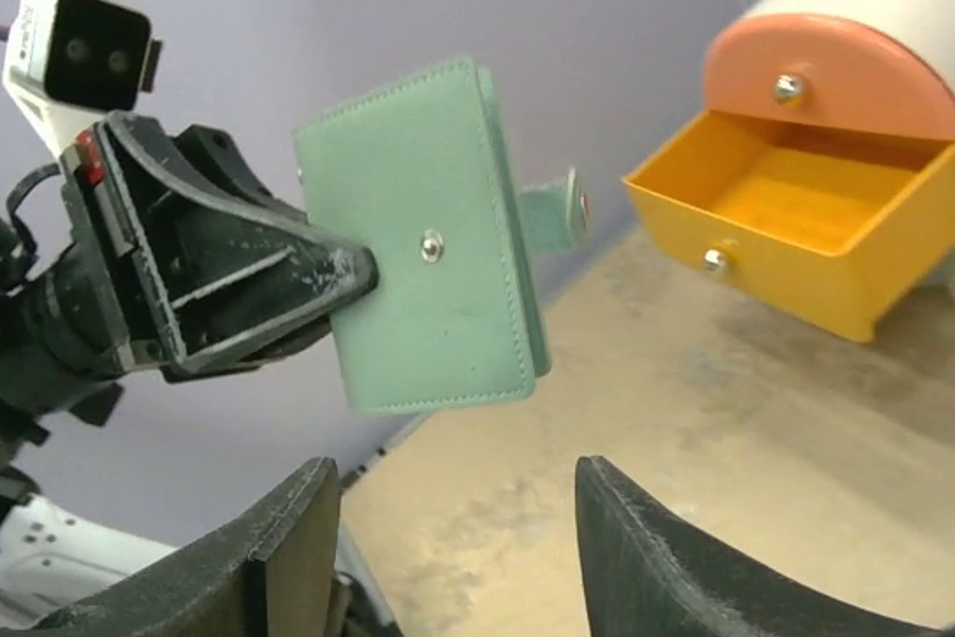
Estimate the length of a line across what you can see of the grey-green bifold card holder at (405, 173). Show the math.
Physical span ~ 10.2 cm
Opposite edges: (418, 74), (488, 401)
Span in the image = sqrt((488 - 418)**2 + (401 - 74)**2) = 334 px
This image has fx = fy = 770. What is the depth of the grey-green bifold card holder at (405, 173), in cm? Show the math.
Depth = focal length * physical span / span in the image = 770 * 10.2 / 334 = 23.5 cm
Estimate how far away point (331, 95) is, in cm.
72.3
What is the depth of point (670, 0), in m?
0.83
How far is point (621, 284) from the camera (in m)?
0.81
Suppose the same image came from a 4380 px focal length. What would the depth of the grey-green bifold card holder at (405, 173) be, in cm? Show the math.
Depth = focal length * physical span / span in the image = 4380 * 10.2 / 334 = 133.8 cm
